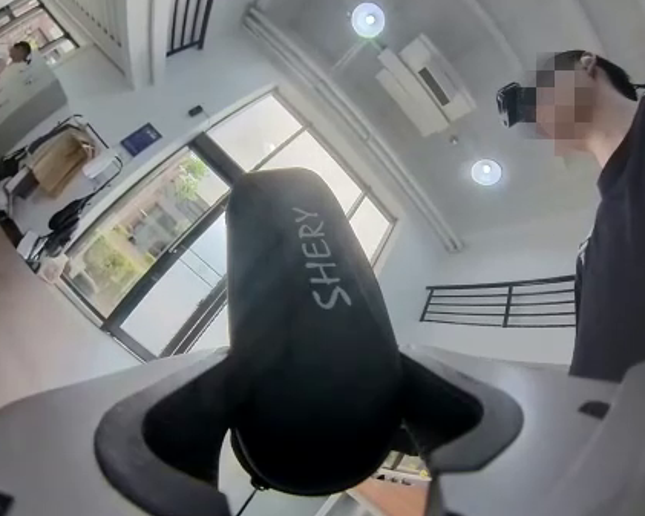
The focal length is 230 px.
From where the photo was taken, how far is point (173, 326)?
2475 mm

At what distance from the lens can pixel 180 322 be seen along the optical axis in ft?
8.266

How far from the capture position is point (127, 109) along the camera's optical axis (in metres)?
2.016

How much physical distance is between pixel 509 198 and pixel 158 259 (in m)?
6.002

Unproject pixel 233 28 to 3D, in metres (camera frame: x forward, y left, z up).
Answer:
(2.768, 1.550, 4.028)

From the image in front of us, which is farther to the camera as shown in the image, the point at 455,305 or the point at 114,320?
the point at 455,305

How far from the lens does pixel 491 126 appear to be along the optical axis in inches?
128.98

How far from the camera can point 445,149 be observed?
393.0cm

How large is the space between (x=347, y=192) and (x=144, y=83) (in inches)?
143.79

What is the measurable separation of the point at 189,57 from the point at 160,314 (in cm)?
374.7

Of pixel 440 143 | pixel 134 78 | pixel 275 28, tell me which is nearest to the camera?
pixel 134 78

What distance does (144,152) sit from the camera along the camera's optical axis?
7.073 feet

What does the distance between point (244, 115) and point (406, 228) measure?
3.583m

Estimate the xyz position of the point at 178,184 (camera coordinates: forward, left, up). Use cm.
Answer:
(267.2, 192.5, 95.3)

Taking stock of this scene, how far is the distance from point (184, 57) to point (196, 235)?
9.162 ft

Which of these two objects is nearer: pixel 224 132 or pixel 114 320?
pixel 114 320

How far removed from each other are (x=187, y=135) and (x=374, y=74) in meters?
3.387

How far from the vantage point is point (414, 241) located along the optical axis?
440.1cm

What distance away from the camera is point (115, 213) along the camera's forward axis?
7.280 ft

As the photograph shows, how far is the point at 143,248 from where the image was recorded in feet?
7.870

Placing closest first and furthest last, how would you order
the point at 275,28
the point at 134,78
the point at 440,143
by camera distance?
the point at 134,78, the point at 275,28, the point at 440,143

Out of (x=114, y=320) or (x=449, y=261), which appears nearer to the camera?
(x=114, y=320)

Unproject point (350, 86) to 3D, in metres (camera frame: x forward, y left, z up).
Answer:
(3.733, -0.564, 3.275)
